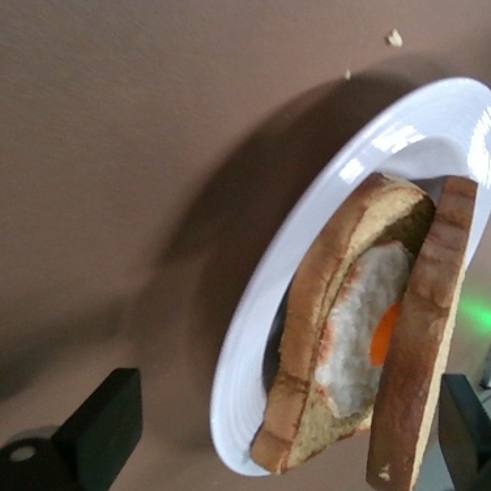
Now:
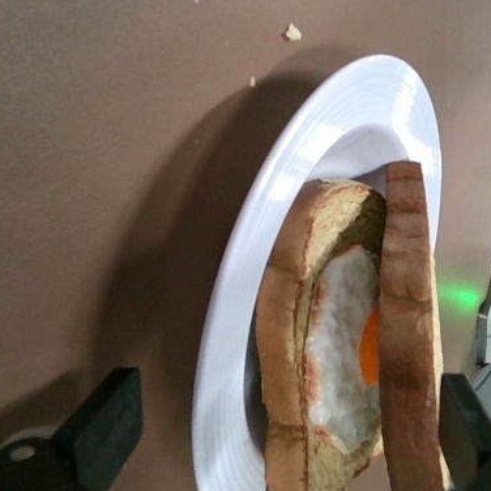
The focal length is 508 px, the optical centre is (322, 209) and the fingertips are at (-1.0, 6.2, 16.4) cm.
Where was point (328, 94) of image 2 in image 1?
[415, 102]
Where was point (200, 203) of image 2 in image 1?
[278, 166]
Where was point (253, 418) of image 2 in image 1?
[268, 362]
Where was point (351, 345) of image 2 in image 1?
[368, 326]
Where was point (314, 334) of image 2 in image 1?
[339, 307]
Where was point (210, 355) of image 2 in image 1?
[252, 296]
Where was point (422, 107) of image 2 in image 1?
out of view
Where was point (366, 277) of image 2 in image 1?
[398, 272]
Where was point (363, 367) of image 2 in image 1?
[373, 349]
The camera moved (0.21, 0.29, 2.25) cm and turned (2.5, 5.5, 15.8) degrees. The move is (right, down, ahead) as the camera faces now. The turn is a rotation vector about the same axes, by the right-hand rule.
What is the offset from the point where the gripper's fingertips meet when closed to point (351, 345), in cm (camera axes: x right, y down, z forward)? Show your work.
In image 1: (368, 326)
Lens distortion: small
Without the rotation = (368, 326) rotated by (-2.5, -5.5, -15.8) degrees = (353, 338)
Disparity in y = 338 − 345 = -7 px, too small to triangulate
Depth by eye ≈ 20.6 cm
Right of the camera = (x − centre x) × depth ÷ focal length = (351 − 322) × 20.6 ÷ 508 = 1.2 cm
Down from the camera = (y − centre y) × depth ÷ focal length = (345 − 209) × 20.6 ÷ 508 = 5.5 cm
Offset = (right, down, depth) − fingertips = (1.2, 5.5, 20.6) − (-1.0, 6.2, 16.4) = (2.2, -0.7, 4.2) cm
Between the fingers? no
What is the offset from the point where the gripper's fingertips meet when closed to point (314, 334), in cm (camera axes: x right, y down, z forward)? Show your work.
In image 1: (339, 307)
Lens distortion: small
Without the rotation = (339, 307) rotated by (-2.5, -5.5, -15.8) degrees = (320, 328)
Disparity in x = 320 − 314 = 6 px, too small to triangulate
Depth by eye ≈ 19.4 cm
Right of the camera = (x − centre x) × depth ÷ focal length = (314 − 322) × 19.4 ÷ 508 = -0.3 cm
Down from the camera = (y − centre y) × depth ÷ focal length = (334 − 209) × 19.4 ÷ 508 = 4.8 cm
Offset = (right, down, depth) − fingertips = (-0.3, 4.8, 19.4) − (-1.0, 6.2, 16.4) = (0.7, -1.4, 3.0) cm
Between the fingers? no
